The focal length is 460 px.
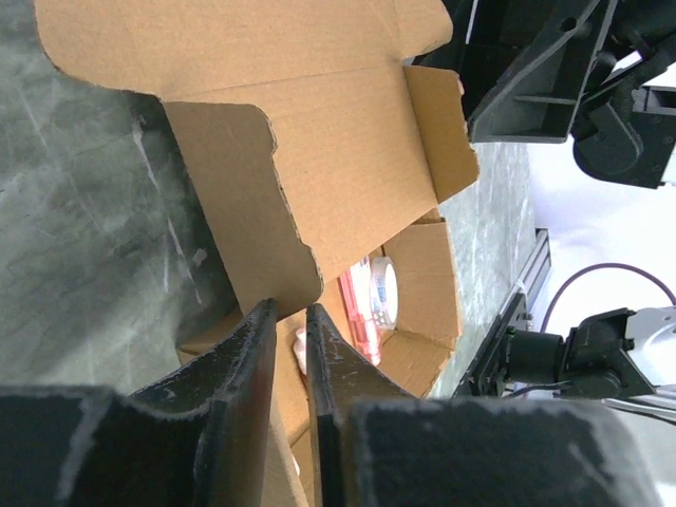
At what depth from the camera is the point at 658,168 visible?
0.350 m

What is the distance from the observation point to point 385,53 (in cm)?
25.7

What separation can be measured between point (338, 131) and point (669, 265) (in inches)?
27.23

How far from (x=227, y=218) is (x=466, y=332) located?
0.382 metres

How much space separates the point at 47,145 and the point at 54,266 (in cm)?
4.2

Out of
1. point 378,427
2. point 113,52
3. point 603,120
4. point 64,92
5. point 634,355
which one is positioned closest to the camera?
point 378,427

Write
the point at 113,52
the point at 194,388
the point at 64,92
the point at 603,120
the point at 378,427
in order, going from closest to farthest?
the point at 378,427, the point at 194,388, the point at 113,52, the point at 64,92, the point at 603,120

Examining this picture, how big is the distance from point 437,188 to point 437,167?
0.013m

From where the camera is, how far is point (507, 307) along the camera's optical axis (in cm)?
60.4

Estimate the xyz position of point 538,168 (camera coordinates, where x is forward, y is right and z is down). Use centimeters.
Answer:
(73.1, 31.2, -13.3)

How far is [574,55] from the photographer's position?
0.880ft

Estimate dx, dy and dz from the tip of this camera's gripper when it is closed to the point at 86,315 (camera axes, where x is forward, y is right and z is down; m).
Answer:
(0.015, -0.078, 0.005)

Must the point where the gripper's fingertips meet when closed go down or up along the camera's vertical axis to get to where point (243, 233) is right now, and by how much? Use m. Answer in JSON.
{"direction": "up", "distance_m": 0.025}

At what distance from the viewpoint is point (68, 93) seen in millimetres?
156

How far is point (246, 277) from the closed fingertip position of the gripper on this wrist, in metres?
0.025

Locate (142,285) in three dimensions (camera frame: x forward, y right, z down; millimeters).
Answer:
(182, -80, 13)

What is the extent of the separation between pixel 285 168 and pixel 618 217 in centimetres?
68.3

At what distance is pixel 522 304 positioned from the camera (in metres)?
0.633

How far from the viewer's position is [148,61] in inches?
5.46

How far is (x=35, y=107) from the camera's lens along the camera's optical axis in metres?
0.148

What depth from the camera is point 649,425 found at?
993mm

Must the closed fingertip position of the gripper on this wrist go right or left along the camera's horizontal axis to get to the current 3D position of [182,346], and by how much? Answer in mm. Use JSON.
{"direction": "left", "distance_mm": 54}

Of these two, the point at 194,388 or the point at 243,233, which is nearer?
the point at 194,388

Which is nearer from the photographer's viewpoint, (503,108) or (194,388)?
(194,388)

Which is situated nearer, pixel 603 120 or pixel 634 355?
pixel 603 120

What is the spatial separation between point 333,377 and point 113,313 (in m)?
0.123

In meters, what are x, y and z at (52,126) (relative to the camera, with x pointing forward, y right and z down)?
(0.153, -0.100, -0.045)
